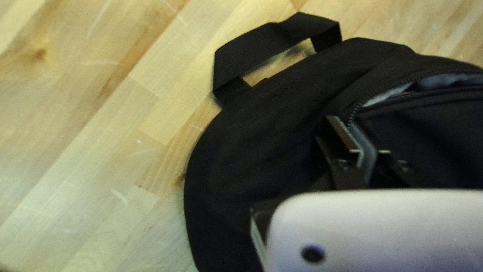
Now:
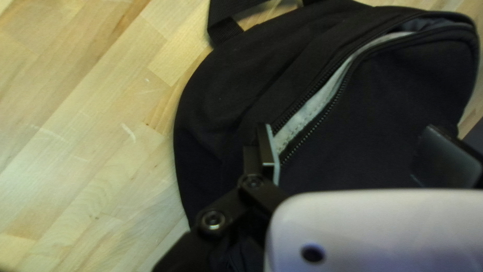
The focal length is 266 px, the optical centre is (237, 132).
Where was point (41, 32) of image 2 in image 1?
[17, 105]
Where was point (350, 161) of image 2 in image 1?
hidden
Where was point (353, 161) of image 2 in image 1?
hidden
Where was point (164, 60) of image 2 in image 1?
[157, 119]
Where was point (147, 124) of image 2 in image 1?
[140, 186]
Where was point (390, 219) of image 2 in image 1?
on the gripper
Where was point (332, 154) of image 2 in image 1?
hidden
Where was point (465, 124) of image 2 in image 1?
hidden
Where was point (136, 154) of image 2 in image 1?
[128, 218]
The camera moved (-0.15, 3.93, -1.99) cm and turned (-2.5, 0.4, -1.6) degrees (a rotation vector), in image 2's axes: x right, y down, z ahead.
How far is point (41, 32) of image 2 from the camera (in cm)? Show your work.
In image 1: (17, 105)
Lens distortion: small
Corrected for the turn = (17, 105) rotated by (2.5, -0.4, 1.6) degrees = (14, 87)
Disparity in y = 87 - 32 = 55 px
Pixels from centre = 87 - 132 = -45 px
Depth = (focal length * move down - pixels from centre * move ahead) / disparity = (266 * 3.93 - (-45) * (-1.99)) / 55 = (1045.38 - 89.55) / 55 = 955.83 / 55 = 17.4 cm
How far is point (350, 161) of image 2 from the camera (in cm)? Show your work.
In image 1: hidden, so can't triangulate
Depth by eye ≈ 23.2 cm
